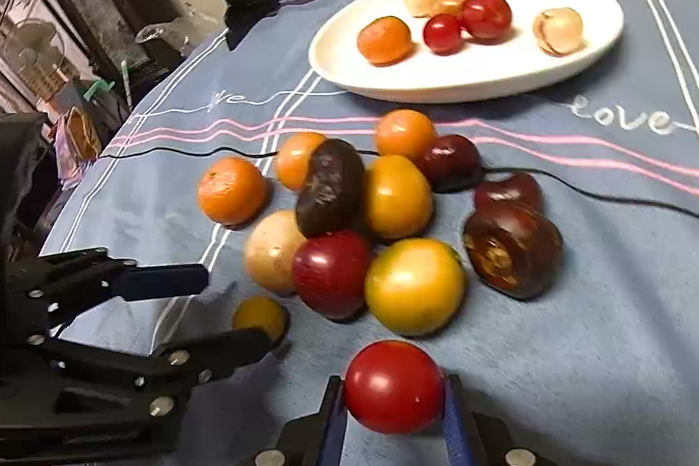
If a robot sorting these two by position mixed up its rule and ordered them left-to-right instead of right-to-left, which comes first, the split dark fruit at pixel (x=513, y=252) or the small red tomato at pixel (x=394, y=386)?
the small red tomato
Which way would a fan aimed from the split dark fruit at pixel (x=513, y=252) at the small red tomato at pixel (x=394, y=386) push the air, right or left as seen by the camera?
left
